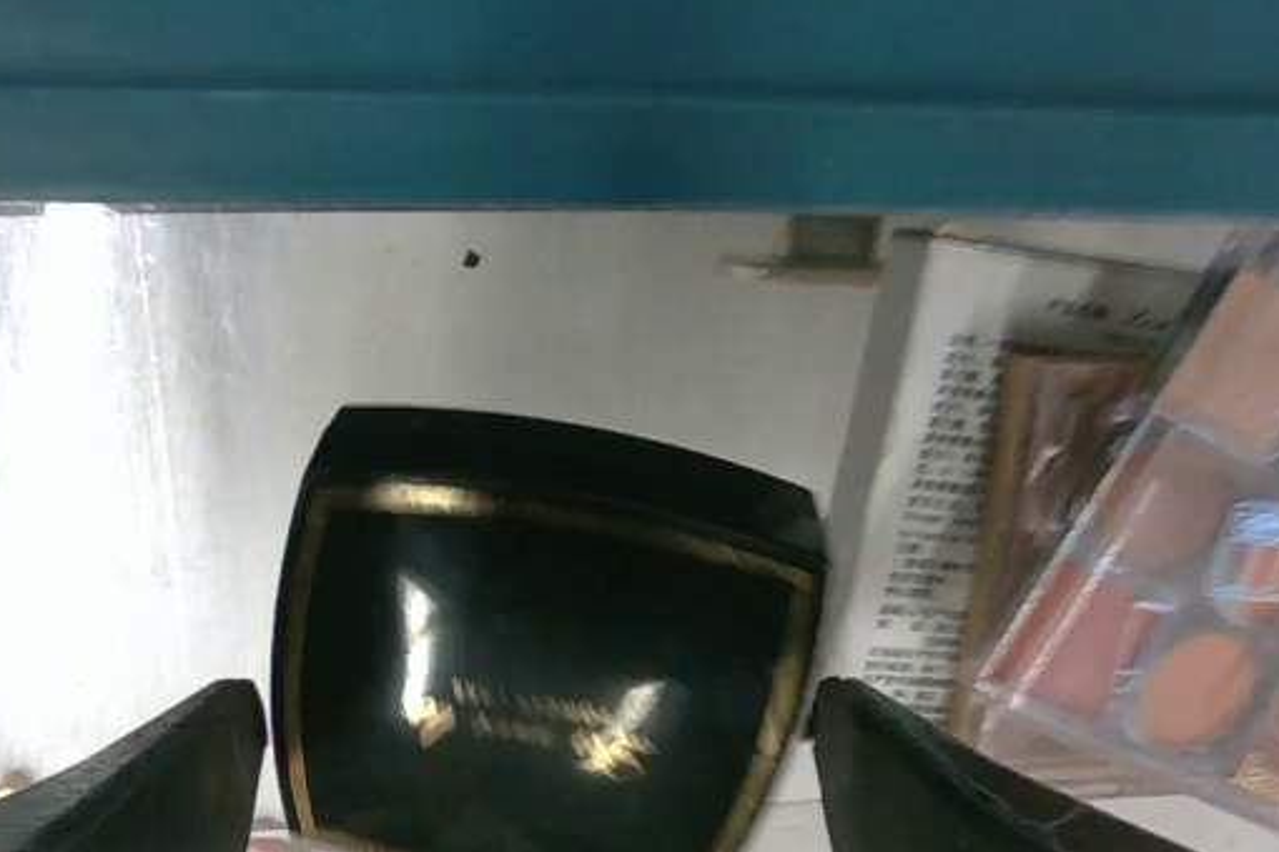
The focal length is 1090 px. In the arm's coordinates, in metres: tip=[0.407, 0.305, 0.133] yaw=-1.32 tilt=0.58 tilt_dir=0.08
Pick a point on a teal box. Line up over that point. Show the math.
Teal box: pixel (492, 73)
Spot straight below the gripper: (534, 699)
Error right in the image ≈ -0.007 m
Error up in the image ≈ 0.072 m
Image right, in the arm's axes = (cos(yaw), sin(yaw)) = (cos(-1.32), sin(-1.32)) = (0.248, -0.969)
Image up, in the arm's axes = (-sin(yaw), cos(yaw)) = (0.969, 0.248)
Move = error right · image right + error up · image up = -0.007 · (0.248, -0.969) + 0.072 · (0.969, 0.248) = (0.068, 0.025) m
New position = tip + move = (0.407, 0.305) + (0.068, 0.025) = (0.475, 0.330) m
Length of the move = √(0.068² + 0.025²) = 0.072 m
Lined up already (within 0.02 m)? 0.072 ≥ 0.02, so no
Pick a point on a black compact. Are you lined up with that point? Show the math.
Black compact: pixel (547, 655)
Spot straight below the gripper: (534, 699)
Error right in the image ≈ 0.000 m
Error up in the image ≈ 0.012 m
Image right, in the arm's axes = (cos(yaw), sin(yaw)) = (cos(-1.32), sin(-1.32)) = (0.248, -0.969)
Image up, in the arm's axes = (-sin(yaw), cos(yaw)) = (0.969, 0.248)
Move = error right · image right + error up · image up = 0.000 · (0.248, -0.969) + 0.012 · (0.969, 0.248) = (0.012, 0.003) m
New position = tip + move = (0.407, 0.305) + (0.012, 0.003) = (0.419, 0.308) m
Length of the move = √(0.012² + 0.003²) = 0.012 m
Lined up (within 0.02 m)? 0.012 < 0.02, so yes
